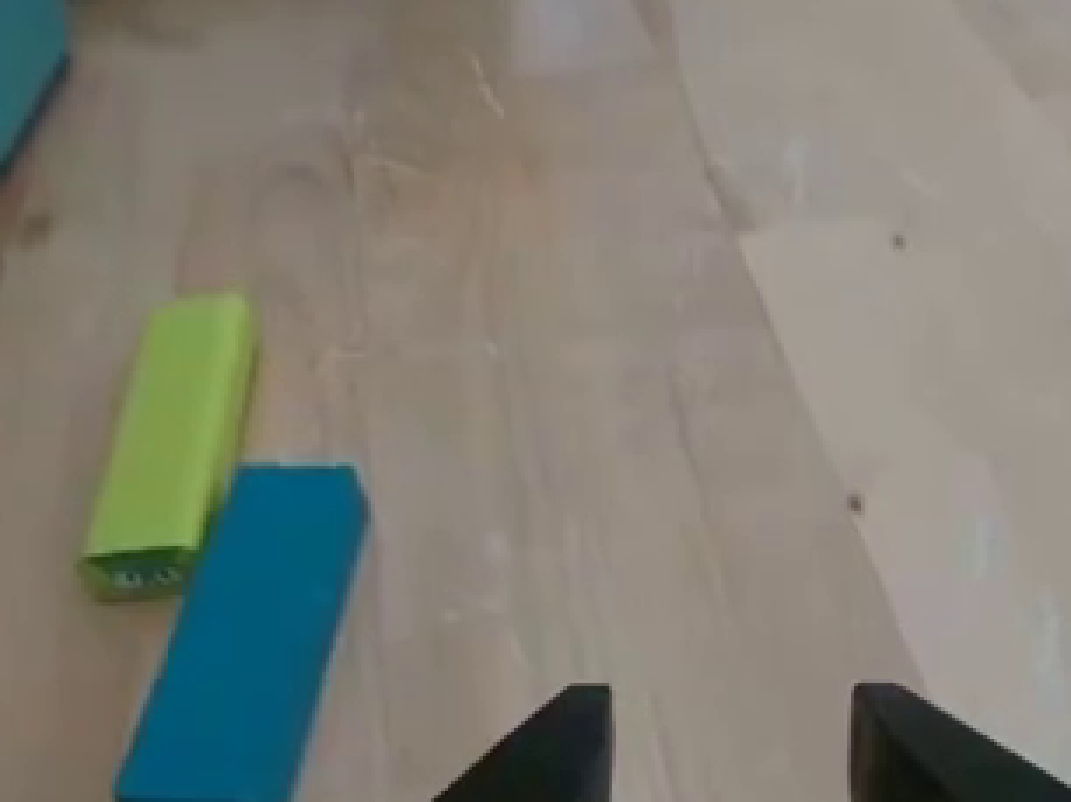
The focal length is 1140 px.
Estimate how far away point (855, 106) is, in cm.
31.8
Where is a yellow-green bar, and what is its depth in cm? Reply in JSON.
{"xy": [190, 362], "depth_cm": 24.9}
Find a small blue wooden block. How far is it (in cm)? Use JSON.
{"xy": [208, 775], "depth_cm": 18.3}
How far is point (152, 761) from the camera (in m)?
0.185
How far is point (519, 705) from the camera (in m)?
0.202
